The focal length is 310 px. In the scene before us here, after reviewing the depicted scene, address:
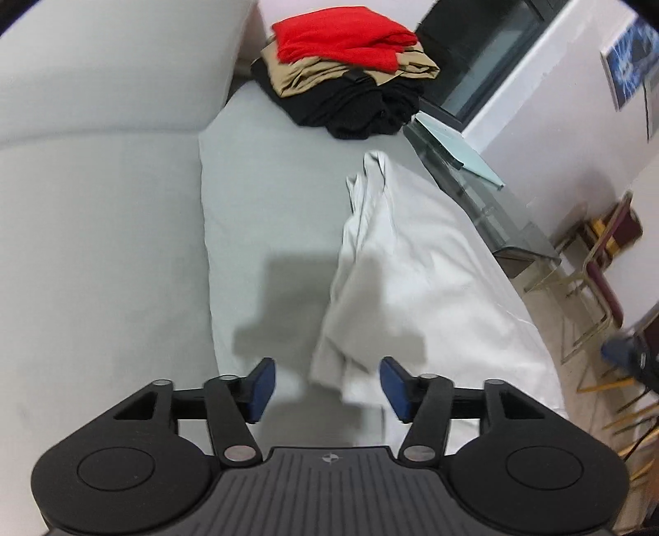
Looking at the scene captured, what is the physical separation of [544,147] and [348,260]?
127.1cm

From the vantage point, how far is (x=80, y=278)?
18.6 cm

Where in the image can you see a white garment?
(407, 280)

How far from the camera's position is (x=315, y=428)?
0.196 metres

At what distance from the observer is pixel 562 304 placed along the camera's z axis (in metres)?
1.718

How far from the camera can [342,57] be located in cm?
29.6

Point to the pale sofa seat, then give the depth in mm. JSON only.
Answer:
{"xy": [263, 198], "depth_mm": 280}

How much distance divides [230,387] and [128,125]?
1.350 feet

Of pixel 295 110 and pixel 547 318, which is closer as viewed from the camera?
pixel 295 110

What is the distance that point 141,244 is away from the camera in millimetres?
235

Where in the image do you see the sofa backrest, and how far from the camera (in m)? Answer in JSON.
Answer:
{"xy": [95, 173], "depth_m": 0.245}

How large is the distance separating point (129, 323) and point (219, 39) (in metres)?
0.384

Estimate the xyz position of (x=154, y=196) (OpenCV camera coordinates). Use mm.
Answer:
(-187, -100, 271)

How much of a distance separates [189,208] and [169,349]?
15.7cm

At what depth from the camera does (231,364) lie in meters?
0.212

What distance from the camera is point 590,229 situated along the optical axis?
1.670 m

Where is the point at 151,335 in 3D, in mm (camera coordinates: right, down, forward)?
(-135, 33, 199)

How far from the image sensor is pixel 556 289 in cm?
178.9

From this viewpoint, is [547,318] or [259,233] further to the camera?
[547,318]

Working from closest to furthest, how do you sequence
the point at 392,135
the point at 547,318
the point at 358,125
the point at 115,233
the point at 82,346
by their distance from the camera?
the point at 82,346 < the point at 115,233 < the point at 358,125 < the point at 392,135 < the point at 547,318
